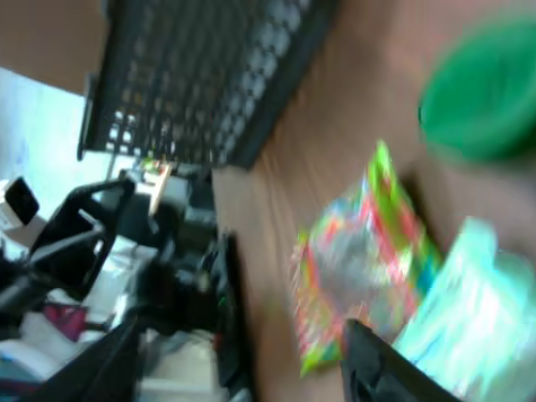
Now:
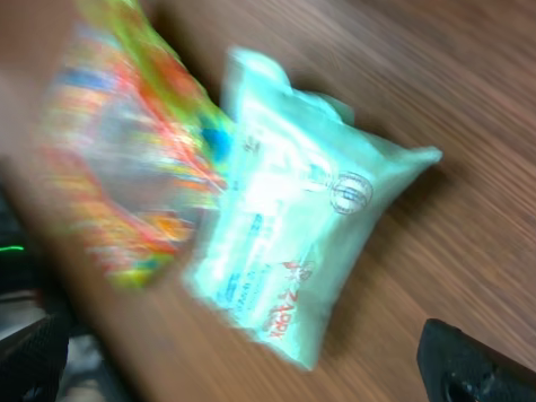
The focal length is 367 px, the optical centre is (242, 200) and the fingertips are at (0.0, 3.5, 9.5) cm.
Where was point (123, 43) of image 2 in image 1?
[374, 194]
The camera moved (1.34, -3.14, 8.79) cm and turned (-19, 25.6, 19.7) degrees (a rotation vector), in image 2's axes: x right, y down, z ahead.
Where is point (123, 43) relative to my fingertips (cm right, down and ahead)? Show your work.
In image 1: (374, 194)
Lens distortion: small
With the camera's turn undone = (374, 194) rotated by (19, -25.6, -19.7) degrees = (178, 53)
Disparity in x = 178 - 123 = 55 px
Pixels from centre = 178 - 242 = -64 px
Depth = (focal length * move right - pixels from centre * move ahead) / disparity = (367 * 1.34 - (-64) * 8.79) / 55 = (491.78 - (-562.56)) / 55 = 1054.34 / 55 = 19.2 cm
Right of the camera = (x - centre x) * depth / focal length = (123 - 242) * 19.2 / 367 = -6.2 cm
Down from the camera = (y - centre y) * depth / focal length = (43 - 200) * 19.2 / 367 = -8.2 cm
Offset = (right, down, depth) - fingertips = (-6.2, -8.2, 19.2) - (0.0, 3.5, 9.5) = (-6.2, -11.7, 9.7) cm
Between the fingers? no
